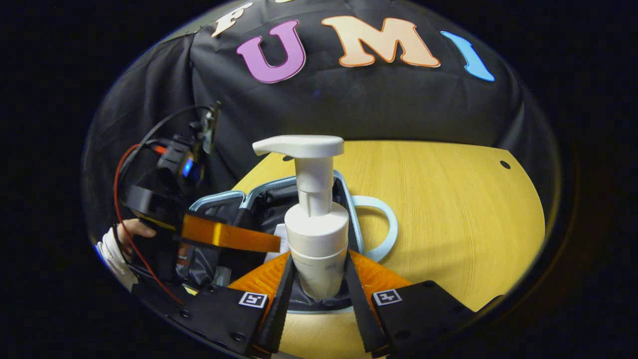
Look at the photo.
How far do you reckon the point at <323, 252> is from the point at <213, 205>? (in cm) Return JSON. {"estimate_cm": 43.1}
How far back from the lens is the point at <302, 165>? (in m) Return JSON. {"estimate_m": 0.083}
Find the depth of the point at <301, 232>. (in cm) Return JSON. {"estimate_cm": 9.0}
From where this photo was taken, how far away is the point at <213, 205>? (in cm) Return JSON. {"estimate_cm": 39.1}
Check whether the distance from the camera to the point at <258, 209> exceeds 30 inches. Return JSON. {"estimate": false}
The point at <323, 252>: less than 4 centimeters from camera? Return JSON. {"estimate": false}
